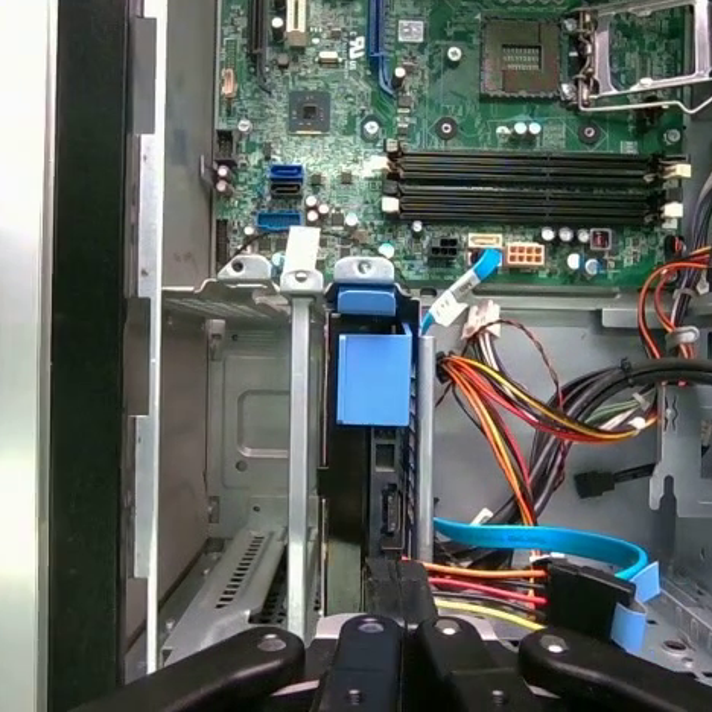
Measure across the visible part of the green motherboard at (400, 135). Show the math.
True size ~ 23.9 cm
Edge pixels: (218, 135), (682, 135)
Size in pixels = 682 - 218 = 464 px
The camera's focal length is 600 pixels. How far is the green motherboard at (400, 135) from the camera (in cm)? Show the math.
Depth = focal length * true size / size in pixels = 600 * 23.9 / 464 = 30.9 cm
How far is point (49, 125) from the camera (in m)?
0.327
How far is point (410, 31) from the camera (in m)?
0.310
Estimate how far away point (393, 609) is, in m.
0.129
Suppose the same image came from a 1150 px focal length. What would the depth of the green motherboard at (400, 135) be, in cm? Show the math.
Depth = focal length * true size / size in pixels = 1150 * 23.9 / 464 = 59.2 cm
